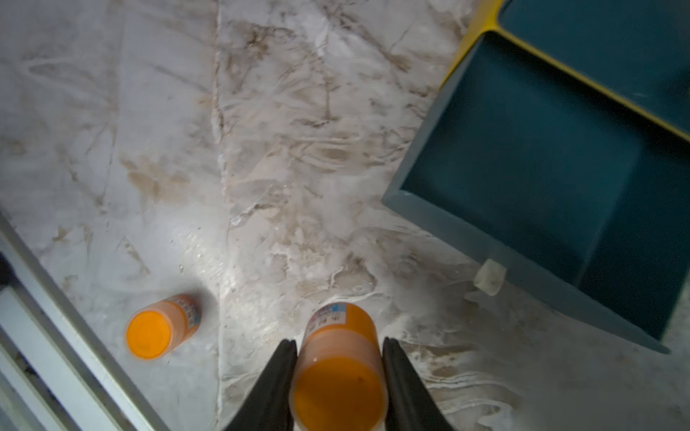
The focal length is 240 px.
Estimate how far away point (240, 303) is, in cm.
19.8
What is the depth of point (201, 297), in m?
0.197
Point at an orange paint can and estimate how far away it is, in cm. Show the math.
Pixel: (164, 324)
Edges: (150, 305), (174, 348)
Size in pixels = √((174 - 150)² + (348 - 305)²) = 49 px
True size ≈ 3.2 cm
Distance = focal length · true size / size in pixels = 240 · 3.2 / 49 = 15.7 cm
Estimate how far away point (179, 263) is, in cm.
19.8
